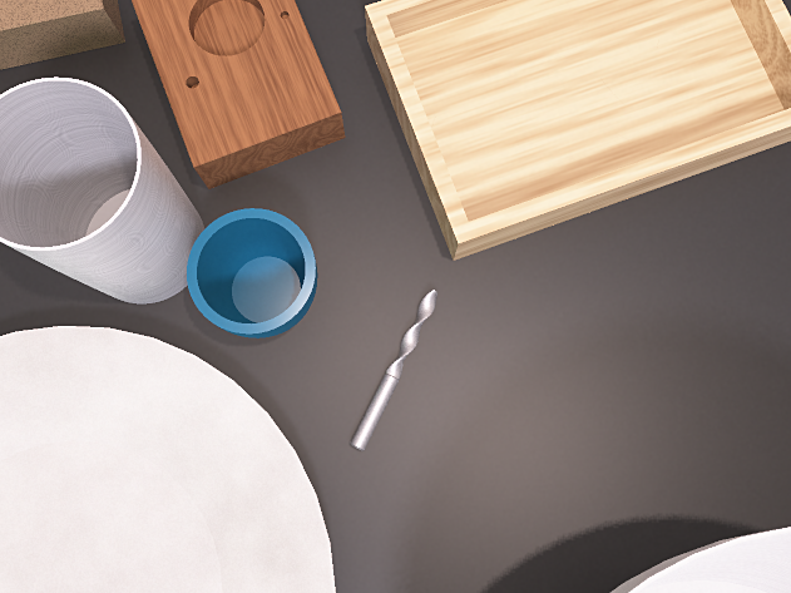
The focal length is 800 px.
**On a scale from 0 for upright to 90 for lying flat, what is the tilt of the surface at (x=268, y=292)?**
90°

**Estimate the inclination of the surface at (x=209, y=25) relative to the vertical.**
90°

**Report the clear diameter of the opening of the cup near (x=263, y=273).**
5.0 cm

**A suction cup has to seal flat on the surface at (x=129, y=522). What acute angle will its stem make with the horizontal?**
90°

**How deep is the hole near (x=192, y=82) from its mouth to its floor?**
0.9 cm

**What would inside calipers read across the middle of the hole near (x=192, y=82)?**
0.7 cm

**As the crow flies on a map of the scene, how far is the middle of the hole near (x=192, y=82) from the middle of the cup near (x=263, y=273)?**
10.7 cm

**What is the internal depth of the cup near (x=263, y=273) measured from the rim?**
4.4 cm

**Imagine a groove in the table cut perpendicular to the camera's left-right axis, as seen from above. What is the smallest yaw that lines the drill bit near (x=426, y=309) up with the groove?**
26°

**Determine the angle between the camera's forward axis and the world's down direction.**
11°

